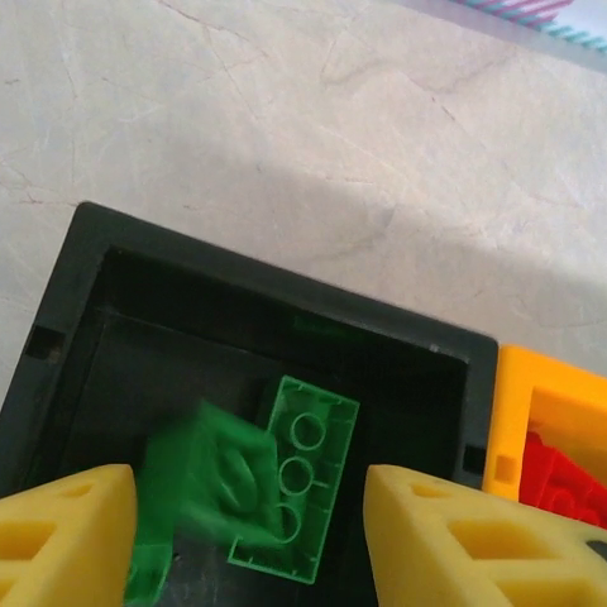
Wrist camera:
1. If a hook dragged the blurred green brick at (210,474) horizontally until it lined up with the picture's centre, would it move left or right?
Right.
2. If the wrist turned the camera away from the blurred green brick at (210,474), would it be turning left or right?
Right.
